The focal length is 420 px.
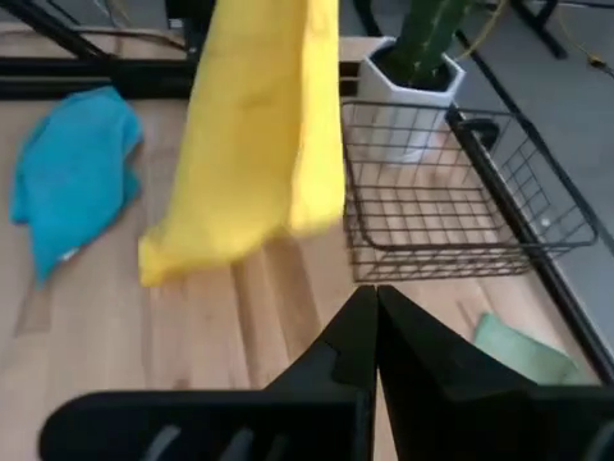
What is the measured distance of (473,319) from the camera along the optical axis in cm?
50.7

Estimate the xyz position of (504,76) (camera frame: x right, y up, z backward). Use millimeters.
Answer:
(1302, 1015, -2627)

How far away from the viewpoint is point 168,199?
1.832 feet

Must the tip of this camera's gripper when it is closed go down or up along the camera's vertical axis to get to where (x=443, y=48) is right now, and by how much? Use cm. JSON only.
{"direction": "up", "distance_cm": 25.9}

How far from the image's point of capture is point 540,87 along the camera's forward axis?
2.621 m

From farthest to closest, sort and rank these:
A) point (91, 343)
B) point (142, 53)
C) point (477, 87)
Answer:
point (477, 87)
point (142, 53)
point (91, 343)

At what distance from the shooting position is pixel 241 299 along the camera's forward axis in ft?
1.574

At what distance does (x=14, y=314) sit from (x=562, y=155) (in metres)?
2.556

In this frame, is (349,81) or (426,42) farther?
(349,81)

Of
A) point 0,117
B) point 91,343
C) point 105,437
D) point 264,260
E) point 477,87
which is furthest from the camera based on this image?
point 477,87

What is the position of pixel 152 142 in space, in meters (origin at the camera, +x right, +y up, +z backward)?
(-0.220, 0.126, -0.613)

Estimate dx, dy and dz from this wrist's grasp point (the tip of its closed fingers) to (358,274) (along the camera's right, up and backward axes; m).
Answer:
(0.048, -0.037, -0.413)

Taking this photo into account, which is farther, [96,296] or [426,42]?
[426,42]

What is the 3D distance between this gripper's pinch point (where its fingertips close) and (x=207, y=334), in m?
0.375

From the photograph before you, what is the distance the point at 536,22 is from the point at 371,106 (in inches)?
133.26

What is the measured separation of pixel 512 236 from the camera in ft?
1.960

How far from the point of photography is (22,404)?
0.390 meters

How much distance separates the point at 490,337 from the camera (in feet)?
1.618

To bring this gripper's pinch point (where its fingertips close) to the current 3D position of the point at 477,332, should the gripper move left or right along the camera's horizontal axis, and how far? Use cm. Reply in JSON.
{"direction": "right", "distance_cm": 19.2}

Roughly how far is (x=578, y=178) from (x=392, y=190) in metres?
2.050

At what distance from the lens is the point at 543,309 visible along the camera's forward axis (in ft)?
1.738

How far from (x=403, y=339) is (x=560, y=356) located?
1.727 ft

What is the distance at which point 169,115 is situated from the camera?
65.0 cm

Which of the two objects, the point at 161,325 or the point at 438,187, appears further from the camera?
the point at 438,187

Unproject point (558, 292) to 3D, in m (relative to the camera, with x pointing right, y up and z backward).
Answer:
(0.343, -0.085, -0.538)

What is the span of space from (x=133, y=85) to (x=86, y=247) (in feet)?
0.970

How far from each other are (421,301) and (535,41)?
3306 millimetres
